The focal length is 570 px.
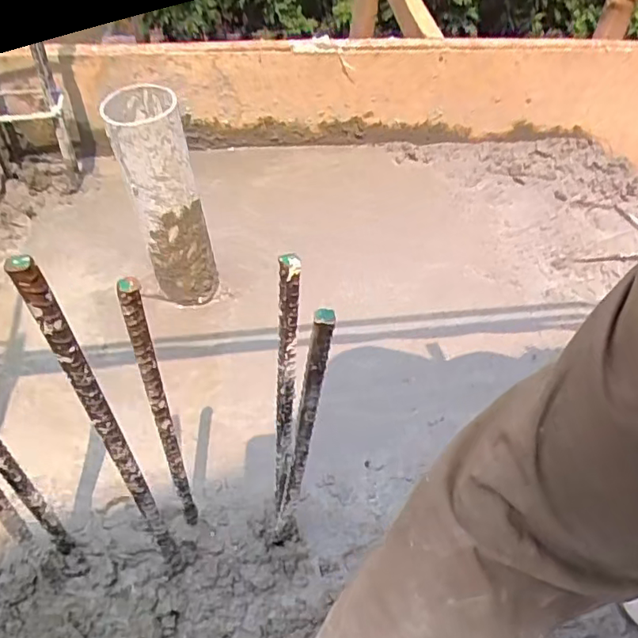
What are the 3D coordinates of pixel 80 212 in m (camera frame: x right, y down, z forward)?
(-0.362, -0.162, 0.858)

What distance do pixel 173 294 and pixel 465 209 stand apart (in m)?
0.527

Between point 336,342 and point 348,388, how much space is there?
0.066m

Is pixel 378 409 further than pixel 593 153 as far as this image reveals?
No

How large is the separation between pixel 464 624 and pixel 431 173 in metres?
0.883

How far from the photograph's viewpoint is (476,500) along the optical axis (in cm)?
28.4

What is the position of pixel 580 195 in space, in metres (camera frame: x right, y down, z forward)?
(0.492, -0.231, 1.063)

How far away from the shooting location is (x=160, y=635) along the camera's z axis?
0.471 meters

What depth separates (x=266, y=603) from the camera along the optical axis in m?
0.493

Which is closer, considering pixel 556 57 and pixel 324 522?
pixel 324 522

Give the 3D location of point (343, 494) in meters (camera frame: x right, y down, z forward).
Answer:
(0.025, 0.177, 0.569)

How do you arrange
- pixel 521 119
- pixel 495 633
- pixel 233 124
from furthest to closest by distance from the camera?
pixel 521 119, pixel 233 124, pixel 495 633

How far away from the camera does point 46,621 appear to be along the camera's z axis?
470 millimetres

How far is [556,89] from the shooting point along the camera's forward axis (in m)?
1.064

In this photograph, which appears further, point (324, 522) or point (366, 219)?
point (366, 219)

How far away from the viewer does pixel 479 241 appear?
901 mm

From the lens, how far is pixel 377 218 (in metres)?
0.904

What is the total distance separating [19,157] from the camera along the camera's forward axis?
93.5 centimetres

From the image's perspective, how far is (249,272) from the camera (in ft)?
2.607

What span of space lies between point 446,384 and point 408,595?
0.427m

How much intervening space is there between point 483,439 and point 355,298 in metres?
0.482

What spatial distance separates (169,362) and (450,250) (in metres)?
0.457

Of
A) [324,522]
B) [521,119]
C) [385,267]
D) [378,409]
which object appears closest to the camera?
[324,522]
